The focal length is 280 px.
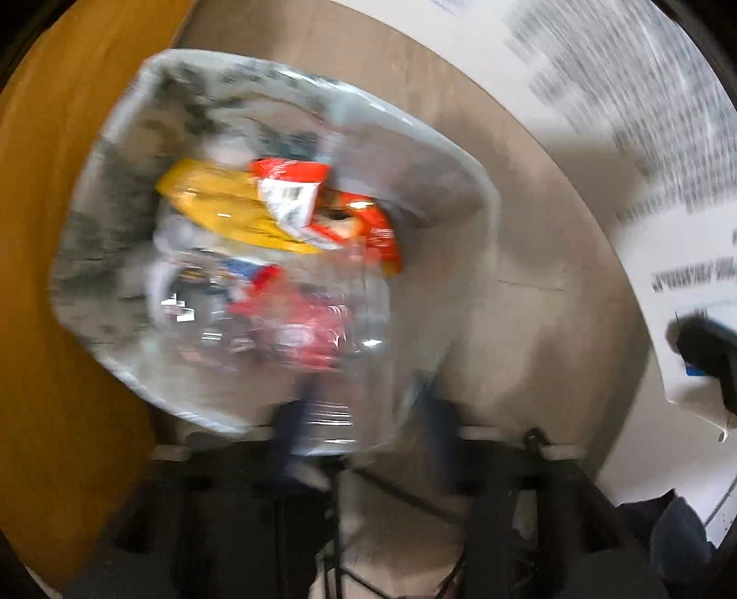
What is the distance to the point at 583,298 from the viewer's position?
0.387 m

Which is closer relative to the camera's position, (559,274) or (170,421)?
(170,421)

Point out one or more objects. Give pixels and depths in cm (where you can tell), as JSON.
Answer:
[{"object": "wooden floor", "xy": [530, 239], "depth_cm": 35.2}, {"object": "clear plastic bottle", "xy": [340, 368]}, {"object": "yellow wrapper", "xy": [217, 208]}, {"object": "orange wooden panel", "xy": [25, 276]}]

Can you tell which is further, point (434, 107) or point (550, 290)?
point (550, 290)

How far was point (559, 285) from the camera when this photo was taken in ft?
1.230

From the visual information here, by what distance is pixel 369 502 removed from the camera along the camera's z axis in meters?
0.424

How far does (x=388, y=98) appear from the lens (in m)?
0.288

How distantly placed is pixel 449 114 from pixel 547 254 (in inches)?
9.78

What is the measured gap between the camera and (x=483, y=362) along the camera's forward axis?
38.4cm

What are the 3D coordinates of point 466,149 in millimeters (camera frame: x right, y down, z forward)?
(134, -213, 316)

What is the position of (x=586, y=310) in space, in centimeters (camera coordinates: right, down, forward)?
(39.2, 0.1, 39.3)

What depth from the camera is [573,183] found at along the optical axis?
340mm

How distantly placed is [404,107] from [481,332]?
321 mm

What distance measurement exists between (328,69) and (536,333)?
0.486 metres

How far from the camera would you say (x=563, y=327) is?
392mm

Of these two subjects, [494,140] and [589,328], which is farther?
[589,328]

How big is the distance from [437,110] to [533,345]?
1.226 ft

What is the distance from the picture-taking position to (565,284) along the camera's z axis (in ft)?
1.232
